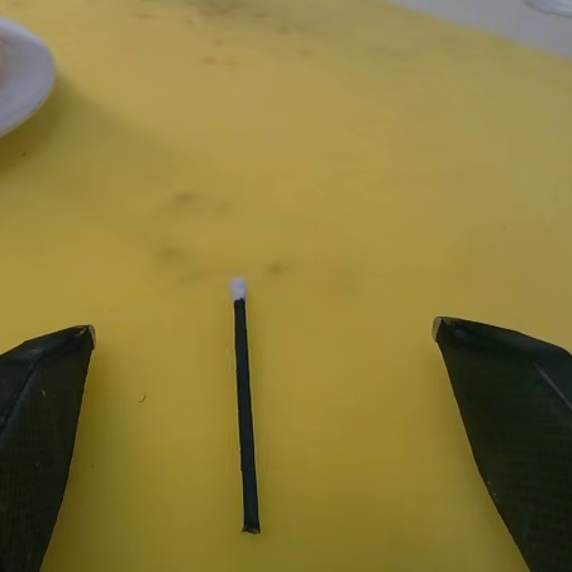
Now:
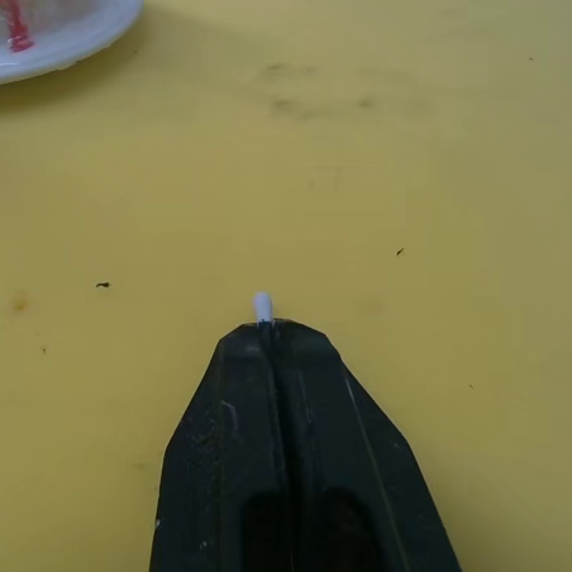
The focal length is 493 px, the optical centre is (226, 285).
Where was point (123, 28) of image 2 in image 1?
[1, 130]
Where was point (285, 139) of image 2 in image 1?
[151, 303]
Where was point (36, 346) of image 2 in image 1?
out of view
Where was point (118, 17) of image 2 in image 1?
[0, 115]
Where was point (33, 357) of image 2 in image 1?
out of view
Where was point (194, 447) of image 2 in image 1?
on the gripper
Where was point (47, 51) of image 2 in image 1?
out of view
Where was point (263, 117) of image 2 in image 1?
[139, 264]
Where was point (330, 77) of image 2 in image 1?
[248, 216]
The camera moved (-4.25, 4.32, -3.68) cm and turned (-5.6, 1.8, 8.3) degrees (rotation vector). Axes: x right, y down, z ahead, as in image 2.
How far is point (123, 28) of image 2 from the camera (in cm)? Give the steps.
Match in image 1: (1, 130)
Lens distortion: small
With the camera's turn undone = (1, 130) rotated by (5.6, -1.8, -8.3) degrees = (-51, 110)
Shift in x = -51 - 123 = -174 px
Pixels from centre = -51 - 226 = -277 px
Depth = (focal length · move right - pixels from centre · move ahead) / shift = (493 · (-4.25) - (-277) · (-3.68)) / (-174) = (-2095.25 - 1019.36) / (-174) = -3114.61 / (-174) = 17.9 cm
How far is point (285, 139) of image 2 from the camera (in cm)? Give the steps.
Match in image 1: (151, 303)
Lens distortion: small
With the camera's turn undone = (151, 303) rotated by (5.6, -1.8, -8.3) degrees = (135, 267)
Shift in x = 135 - 285 = -150 px
Pixels from centre = 135 - 226 = -91 px
Depth = (focal length · move right - pixels from centre · move ahead) / shift = (493 · (-4.25) - (-91) · (-3.68)) / (-150) = (-2095.25 - 334.88) / (-150) = -2430.13 / (-150) = 16.2 cm
